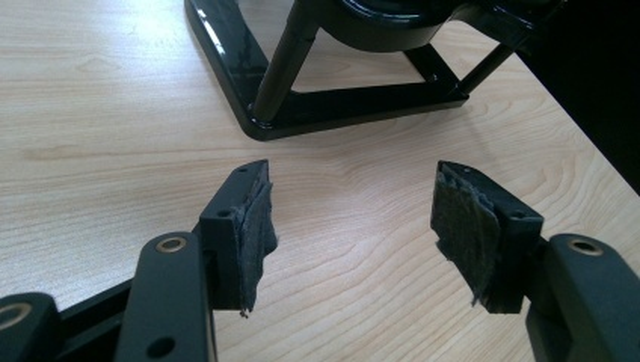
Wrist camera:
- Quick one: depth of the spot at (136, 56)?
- 8.1 in
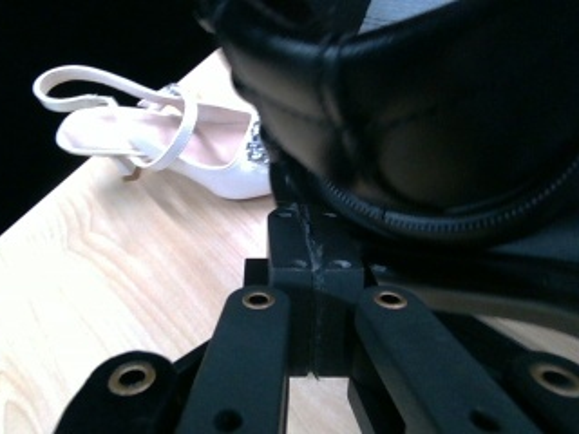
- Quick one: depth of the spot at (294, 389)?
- 8.6 in
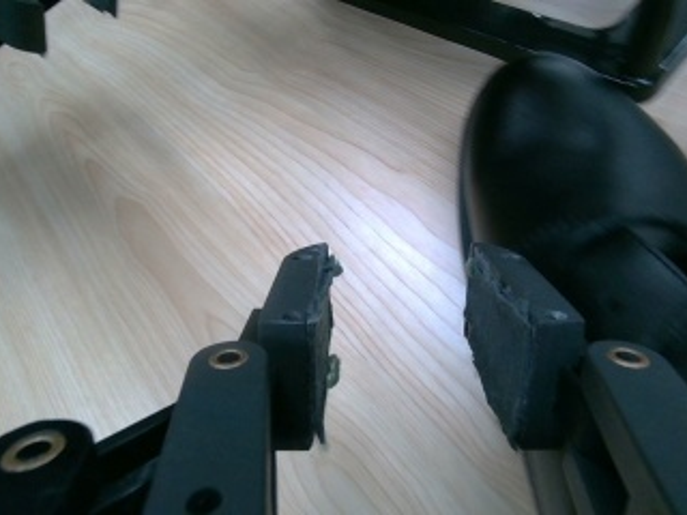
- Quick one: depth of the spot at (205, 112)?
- 13.1 in
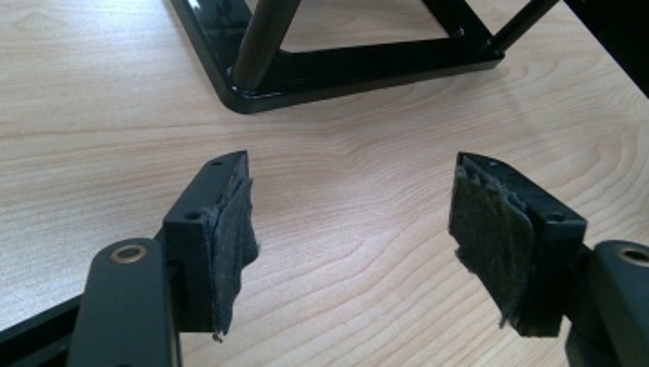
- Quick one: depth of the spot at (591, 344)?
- 2.7 in
